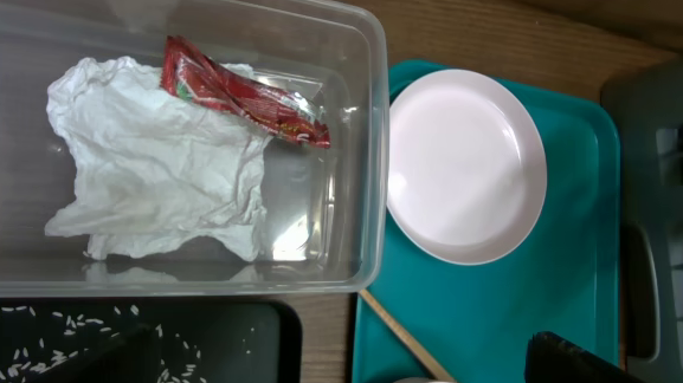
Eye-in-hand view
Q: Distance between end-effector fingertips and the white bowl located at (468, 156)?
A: Estimated at 32.9 cm.
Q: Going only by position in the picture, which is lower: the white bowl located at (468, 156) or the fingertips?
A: The fingertips are lower in the picture.
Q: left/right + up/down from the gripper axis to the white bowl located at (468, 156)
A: Move the gripper 12.4 cm right and 4.9 cm down.
